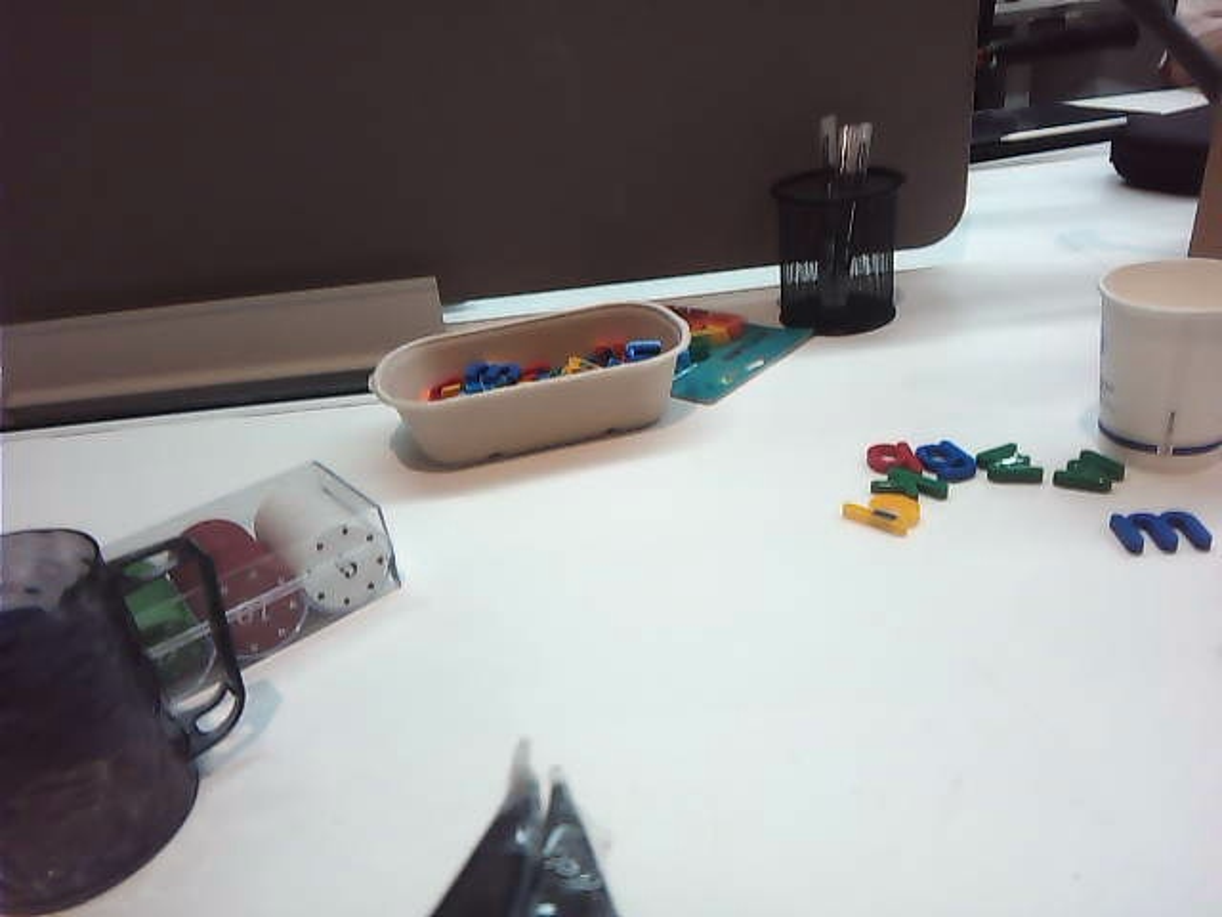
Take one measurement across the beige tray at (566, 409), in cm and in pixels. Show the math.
Physical size ≈ 15.9 cm
Opposite edges: (396, 409), (676, 358)
Size in pixels = √((676 − 396)² + (409 − 358)²) = 285 px
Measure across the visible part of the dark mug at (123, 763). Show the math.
Physical size ≈ 10.2 cm
Opposite edges: (123, 558), (123, 877)
Size in pixels = 877 − 558 = 319 px
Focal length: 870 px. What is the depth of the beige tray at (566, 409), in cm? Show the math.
Distance from the camera = focal length × physical size ÷ size in pixels = 870 × 15.9 ÷ 285 = 48.5 cm
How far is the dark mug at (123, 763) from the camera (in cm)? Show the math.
Distance from the camera = focal length × physical size ÷ size in pixels = 870 × 10.2 ÷ 319 = 27.8 cm
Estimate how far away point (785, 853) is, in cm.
26.2
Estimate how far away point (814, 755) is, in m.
0.29
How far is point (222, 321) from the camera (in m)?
0.70
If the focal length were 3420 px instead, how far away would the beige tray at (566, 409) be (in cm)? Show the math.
Distance from the camera = focal length × physical size ÷ size in pixels = 3420 × 15.9 ÷ 285 = 190.8 cm
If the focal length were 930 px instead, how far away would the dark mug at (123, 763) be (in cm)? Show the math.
Distance from the camera = focal length × physical size ÷ size in pixels = 930 × 10.2 ÷ 319 = 29.7 cm
